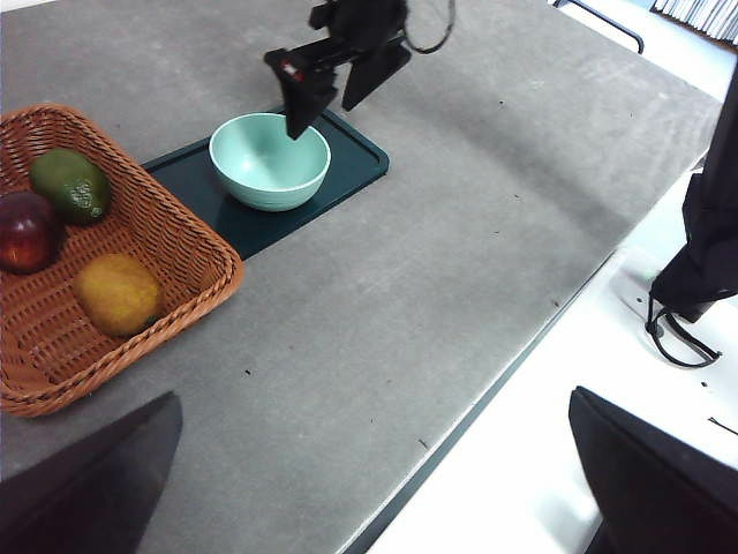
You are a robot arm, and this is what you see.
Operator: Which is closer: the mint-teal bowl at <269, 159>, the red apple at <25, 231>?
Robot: the red apple
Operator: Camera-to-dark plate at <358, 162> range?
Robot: 0.627 m
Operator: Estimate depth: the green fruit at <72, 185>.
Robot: 0.457 m
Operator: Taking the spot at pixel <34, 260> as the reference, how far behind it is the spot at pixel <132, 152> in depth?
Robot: 0.141 m
